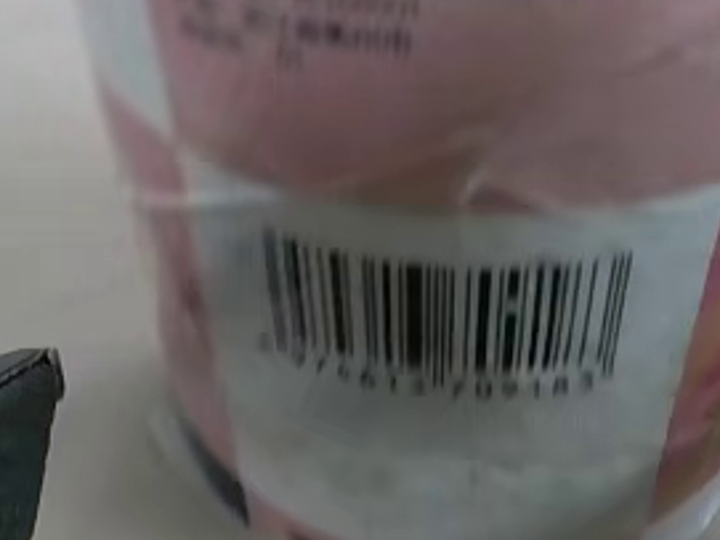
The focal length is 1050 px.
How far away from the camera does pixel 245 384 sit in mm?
92

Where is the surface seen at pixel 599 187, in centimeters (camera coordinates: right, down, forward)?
(1.6, -0.6, 7.1)

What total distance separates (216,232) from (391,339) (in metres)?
0.02

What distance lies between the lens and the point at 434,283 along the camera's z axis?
7.6 cm

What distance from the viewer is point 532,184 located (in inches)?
2.78

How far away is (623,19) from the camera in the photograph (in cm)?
6.4

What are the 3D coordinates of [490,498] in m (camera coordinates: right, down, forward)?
(0.011, 0.020, 0.091)

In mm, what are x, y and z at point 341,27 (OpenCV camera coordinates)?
(-1, -15, 65)

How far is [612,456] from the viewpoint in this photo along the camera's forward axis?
0.296ft

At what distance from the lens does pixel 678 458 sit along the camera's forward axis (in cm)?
9.6

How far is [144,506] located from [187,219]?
47 mm

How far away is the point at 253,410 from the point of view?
9.4cm

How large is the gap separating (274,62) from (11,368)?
40 mm

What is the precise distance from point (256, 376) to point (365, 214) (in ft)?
0.08

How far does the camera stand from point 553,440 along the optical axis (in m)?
0.09

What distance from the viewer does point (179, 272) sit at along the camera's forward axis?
90 mm
